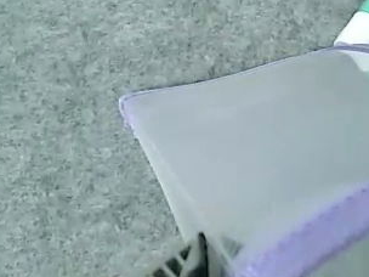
The camera is separated from the spot at pixel <48, 90> by 0.319 meters.
The camera is separated from the spot at pixel <16, 40> by 0.331 meters.
The camera is separated from the spot at pixel <2, 150> by 0.312 meters.
The camera is separated from the spot at pixel <220, 15> by 0.317 meters.
The camera is separated from the spot at pixel <275, 26> by 0.309 meters.
The camera is separated from the spot at pixel <134, 225> by 0.288 meters.
As the crow flies, the spot at pixel <16, 40> to the spot at pixel <275, 26> is 0.148 meters.
